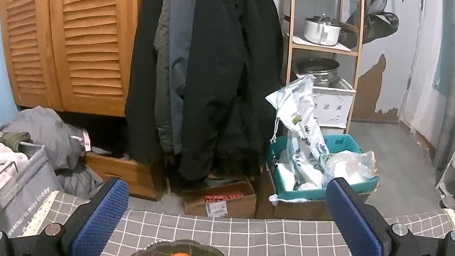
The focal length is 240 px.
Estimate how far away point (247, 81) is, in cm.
70.2
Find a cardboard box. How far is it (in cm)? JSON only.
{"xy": [239, 207], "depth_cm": 84.7}
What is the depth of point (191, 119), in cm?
65.1
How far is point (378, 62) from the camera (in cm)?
156.3
